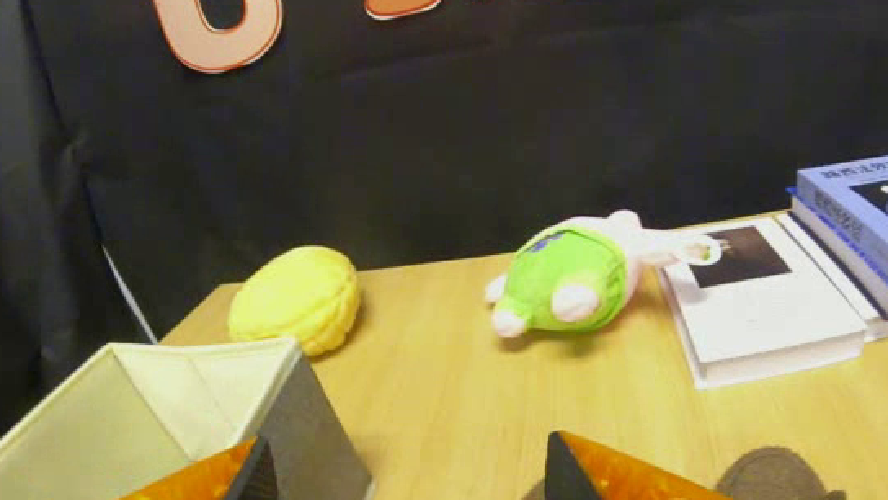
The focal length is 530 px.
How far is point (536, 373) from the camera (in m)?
0.48
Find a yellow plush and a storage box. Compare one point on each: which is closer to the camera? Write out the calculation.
Yellow plush: at (296, 301), depth ≈ 58.0 cm
Storage box: at (150, 407), depth ≈ 40.8 cm
Compare the depths: 40.8 < 58.0
Closer: storage box
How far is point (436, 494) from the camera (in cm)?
35.9
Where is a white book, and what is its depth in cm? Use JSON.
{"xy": [766, 321], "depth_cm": 38.7}
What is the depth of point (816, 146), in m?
0.64
